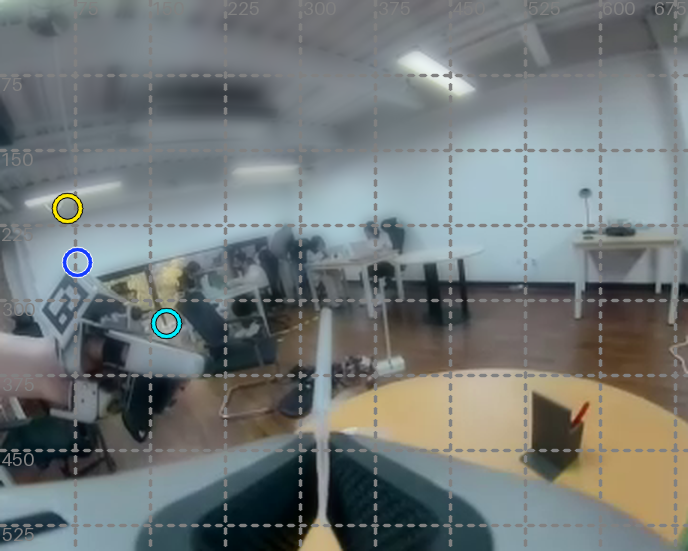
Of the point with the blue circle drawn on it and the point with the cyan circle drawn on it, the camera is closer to the point with the blue circle drawn on it.
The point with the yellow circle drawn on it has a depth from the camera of 3.10 m.
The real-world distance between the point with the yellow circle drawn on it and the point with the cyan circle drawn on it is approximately 2.63 m.
